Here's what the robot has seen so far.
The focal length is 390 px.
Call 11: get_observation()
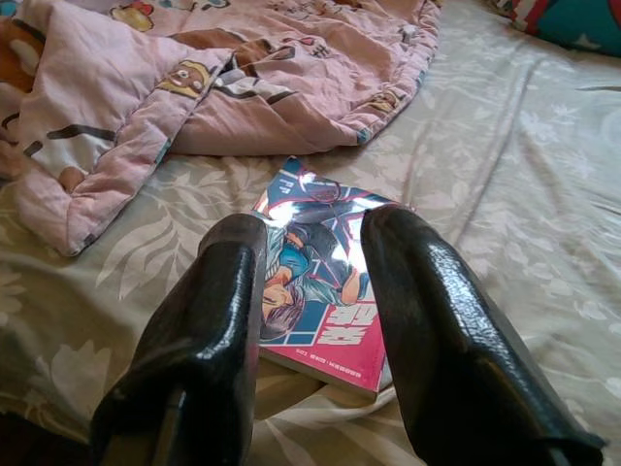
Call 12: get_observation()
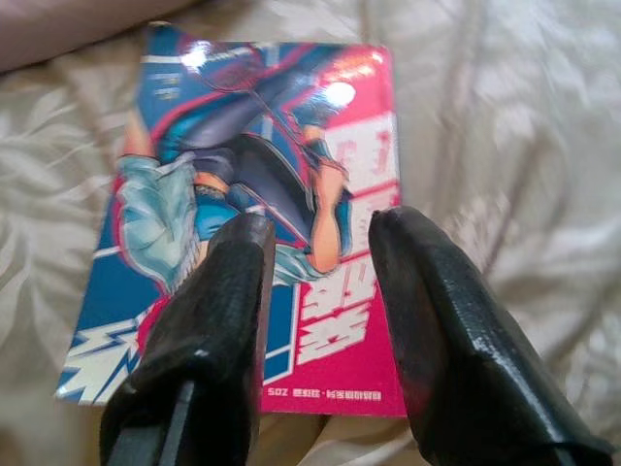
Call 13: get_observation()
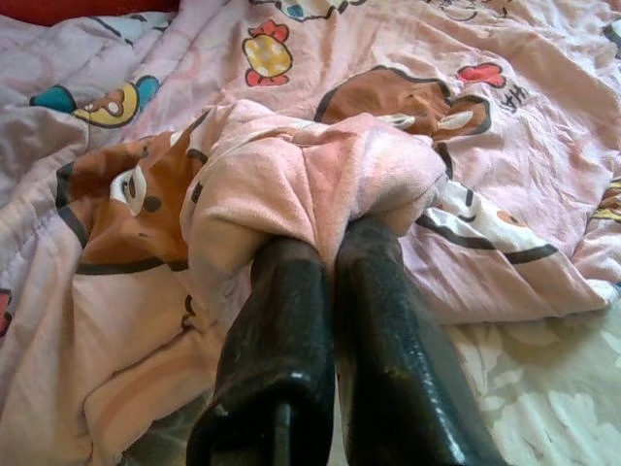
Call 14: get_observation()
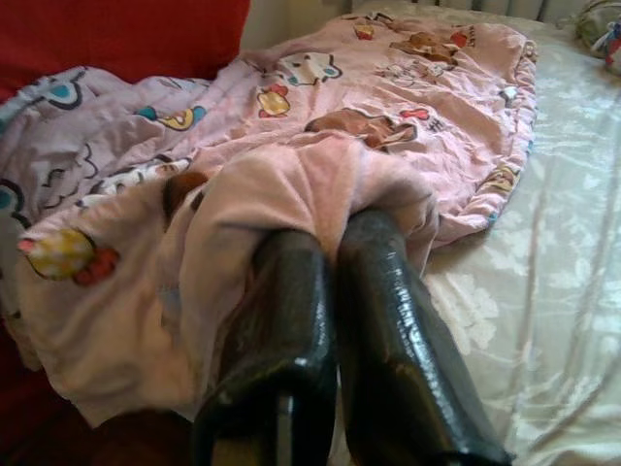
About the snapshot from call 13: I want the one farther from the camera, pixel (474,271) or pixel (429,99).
pixel (429,99)

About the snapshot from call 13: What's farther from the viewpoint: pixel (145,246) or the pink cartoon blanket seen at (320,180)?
pixel (145,246)

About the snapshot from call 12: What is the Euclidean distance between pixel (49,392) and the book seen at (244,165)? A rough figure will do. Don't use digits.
fourteen centimetres

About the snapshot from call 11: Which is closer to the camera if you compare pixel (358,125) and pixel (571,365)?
pixel (571,365)

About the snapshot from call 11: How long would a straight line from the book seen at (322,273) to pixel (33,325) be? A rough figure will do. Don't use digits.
twenty-three centimetres

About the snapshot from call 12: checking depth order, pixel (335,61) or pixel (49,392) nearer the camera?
pixel (49,392)

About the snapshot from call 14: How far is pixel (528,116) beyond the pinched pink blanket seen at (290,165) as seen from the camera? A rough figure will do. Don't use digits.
sixty-nine centimetres

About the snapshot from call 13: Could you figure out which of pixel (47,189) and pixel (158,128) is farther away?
pixel (158,128)

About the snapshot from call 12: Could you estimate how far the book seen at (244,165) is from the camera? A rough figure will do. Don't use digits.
twenty centimetres

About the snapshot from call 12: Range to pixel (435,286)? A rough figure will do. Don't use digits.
six centimetres

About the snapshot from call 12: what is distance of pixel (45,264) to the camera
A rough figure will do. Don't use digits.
twenty centimetres

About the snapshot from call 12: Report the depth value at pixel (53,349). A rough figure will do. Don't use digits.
nineteen centimetres

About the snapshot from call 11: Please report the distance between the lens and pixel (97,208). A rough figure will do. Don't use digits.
thirty-three centimetres

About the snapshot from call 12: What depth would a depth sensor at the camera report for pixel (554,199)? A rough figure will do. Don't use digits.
nineteen centimetres

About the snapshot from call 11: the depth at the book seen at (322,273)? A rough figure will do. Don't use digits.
thirty-two centimetres

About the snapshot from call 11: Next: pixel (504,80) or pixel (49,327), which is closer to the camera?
pixel (49,327)

